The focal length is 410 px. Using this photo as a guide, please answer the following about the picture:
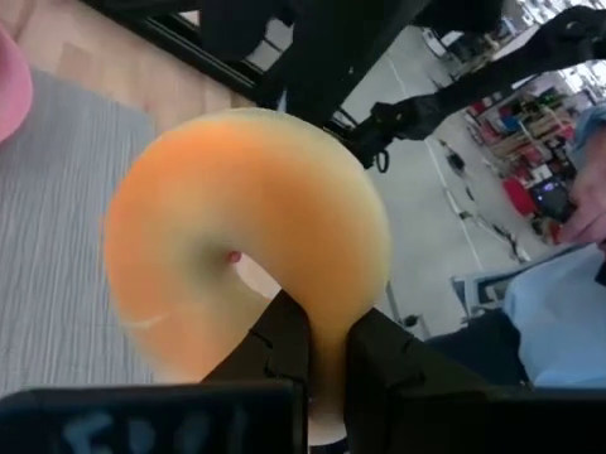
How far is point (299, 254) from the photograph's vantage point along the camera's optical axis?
88 millimetres

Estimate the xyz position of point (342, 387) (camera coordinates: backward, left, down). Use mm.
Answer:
(-86, -8, 34)

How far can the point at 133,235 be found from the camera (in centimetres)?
9.8

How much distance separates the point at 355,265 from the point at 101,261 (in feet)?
1.02

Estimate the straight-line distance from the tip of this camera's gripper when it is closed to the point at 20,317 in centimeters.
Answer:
26.6

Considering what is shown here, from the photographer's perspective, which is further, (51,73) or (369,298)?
(51,73)

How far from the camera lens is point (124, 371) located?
309 millimetres

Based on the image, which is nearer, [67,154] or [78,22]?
[67,154]

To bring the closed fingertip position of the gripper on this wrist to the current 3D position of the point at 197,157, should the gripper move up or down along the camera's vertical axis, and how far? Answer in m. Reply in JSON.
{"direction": "up", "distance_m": 0.036}

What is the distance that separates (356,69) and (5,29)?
0.42m

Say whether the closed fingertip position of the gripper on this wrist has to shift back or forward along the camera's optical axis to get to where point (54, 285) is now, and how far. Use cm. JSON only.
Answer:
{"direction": "forward", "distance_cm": 19.3}

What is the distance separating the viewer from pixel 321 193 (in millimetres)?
84

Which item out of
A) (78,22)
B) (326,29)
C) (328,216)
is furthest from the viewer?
(78,22)

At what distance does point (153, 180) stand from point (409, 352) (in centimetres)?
6.6

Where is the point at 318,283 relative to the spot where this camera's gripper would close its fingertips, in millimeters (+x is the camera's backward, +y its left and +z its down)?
(21, 2, -8)

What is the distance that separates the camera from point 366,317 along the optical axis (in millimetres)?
85

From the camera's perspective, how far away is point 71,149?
1.212ft

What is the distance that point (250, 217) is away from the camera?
0.294 ft

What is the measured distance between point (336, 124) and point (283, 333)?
72.6 centimetres

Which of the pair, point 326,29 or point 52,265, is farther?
point 52,265

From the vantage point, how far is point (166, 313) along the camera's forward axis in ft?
0.35

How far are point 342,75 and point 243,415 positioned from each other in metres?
0.11

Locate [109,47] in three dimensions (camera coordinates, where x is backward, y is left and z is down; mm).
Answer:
(-476, 231, -214)

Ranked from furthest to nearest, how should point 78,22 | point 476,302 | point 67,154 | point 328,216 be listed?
point 476,302, point 78,22, point 67,154, point 328,216

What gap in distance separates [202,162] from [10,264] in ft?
0.91

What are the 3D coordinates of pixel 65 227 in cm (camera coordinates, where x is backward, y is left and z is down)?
(-32.9, 19.7, 0.1)

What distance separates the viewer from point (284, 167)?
8.5 centimetres
